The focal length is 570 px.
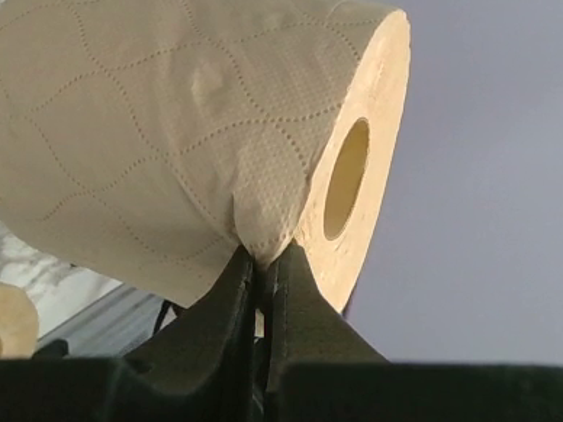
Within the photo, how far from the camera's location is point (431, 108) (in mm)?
626

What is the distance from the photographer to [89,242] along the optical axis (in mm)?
159

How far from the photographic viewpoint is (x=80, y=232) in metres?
0.157

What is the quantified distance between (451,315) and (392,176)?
0.619 ft

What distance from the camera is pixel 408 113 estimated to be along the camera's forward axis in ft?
2.090

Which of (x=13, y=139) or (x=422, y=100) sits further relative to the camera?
(x=422, y=100)

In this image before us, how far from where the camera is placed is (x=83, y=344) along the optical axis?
0.706 metres

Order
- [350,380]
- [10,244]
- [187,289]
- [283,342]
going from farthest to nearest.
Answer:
1. [10,244]
2. [187,289]
3. [283,342]
4. [350,380]

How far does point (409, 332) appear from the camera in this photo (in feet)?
2.391

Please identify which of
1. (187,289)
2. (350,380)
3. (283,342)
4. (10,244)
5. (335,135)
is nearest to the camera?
(350,380)

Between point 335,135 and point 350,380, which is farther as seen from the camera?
point 335,135

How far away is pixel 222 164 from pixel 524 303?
24.30 inches

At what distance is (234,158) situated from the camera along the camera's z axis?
5.17 inches

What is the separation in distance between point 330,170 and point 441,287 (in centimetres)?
59.1

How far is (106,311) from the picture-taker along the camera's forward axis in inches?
29.05

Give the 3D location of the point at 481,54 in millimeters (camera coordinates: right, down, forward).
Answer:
(211, -166, 588)

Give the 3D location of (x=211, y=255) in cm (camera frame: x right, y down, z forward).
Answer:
(-1.8, 1.1, 14.8)

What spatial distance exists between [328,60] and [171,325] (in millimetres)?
74

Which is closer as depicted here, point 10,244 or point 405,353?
point 10,244

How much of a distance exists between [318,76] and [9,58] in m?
0.083

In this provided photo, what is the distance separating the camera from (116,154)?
141mm

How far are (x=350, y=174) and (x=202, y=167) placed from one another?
7.1 cm

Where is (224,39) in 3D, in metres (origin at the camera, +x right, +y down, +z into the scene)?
(-0.014, -0.042, 0.139)
